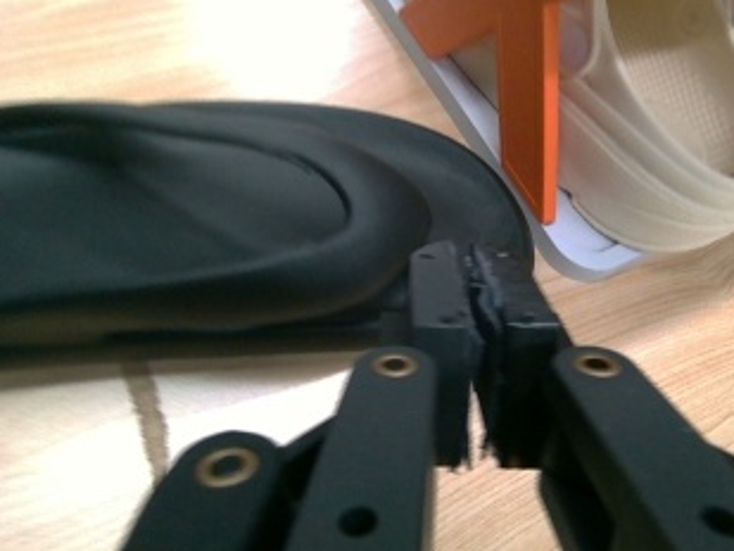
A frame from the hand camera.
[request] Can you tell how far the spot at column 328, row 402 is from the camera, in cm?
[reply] 19.6 centimetres
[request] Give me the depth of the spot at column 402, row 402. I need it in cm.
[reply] 6.4 centimetres
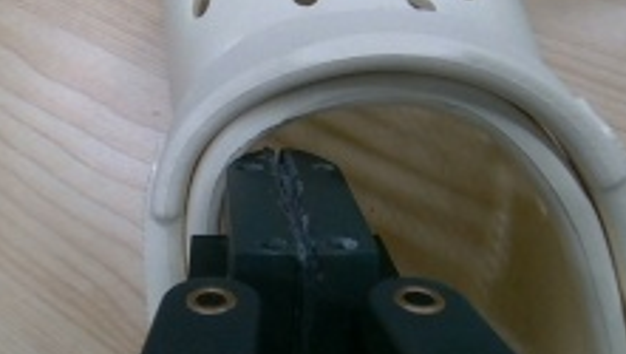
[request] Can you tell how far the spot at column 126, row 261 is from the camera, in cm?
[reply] 18.8 centimetres
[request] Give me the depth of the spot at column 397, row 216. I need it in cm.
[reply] 18.7 centimetres
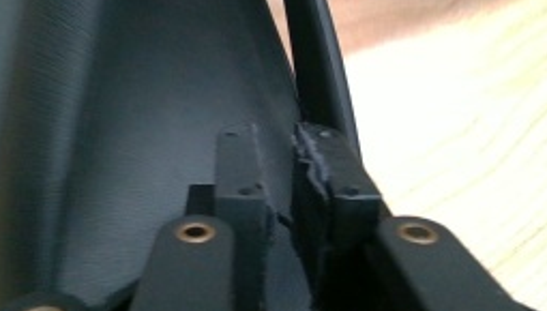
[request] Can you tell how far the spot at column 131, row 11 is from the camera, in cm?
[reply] 14.3 centimetres
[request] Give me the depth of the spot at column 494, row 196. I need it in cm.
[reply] 19.1 centimetres
